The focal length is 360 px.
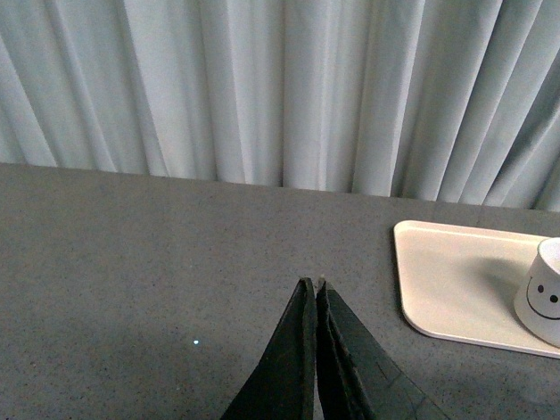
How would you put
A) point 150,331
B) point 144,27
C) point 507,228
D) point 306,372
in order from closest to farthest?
1. point 306,372
2. point 150,331
3. point 144,27
4. point 507,228

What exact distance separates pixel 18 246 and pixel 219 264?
300 mm

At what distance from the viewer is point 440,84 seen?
0.55 metres

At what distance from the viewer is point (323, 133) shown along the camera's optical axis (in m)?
0.62

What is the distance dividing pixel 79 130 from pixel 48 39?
0.17m

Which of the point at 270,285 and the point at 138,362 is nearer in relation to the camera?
the point at 138,362

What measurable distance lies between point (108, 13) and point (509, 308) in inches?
27.95

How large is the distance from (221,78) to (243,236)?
261 mm

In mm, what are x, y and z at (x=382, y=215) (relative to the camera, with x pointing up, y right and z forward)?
(-9, 176, 614)

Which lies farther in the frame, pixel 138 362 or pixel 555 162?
pixel 555 162

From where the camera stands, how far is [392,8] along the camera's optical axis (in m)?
0.50

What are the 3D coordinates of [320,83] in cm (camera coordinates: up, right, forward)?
(20.0, 6.4, 56.5)

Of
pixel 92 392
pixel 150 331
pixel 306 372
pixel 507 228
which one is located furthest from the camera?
pixel 507 228

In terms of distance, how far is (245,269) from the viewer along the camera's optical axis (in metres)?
0.47

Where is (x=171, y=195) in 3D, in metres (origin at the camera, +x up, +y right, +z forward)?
(0.026, -0.202, 0.664)

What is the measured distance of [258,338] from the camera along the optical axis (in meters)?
0.38

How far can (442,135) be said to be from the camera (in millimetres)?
580

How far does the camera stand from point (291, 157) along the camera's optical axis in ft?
2.16

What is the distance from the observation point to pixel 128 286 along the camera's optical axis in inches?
17.37

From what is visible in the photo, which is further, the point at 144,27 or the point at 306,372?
the point at 144,27

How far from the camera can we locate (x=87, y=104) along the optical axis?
25.14 inches

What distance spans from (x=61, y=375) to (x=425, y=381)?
1.133 ft

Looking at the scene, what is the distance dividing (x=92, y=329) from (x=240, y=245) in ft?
0.72
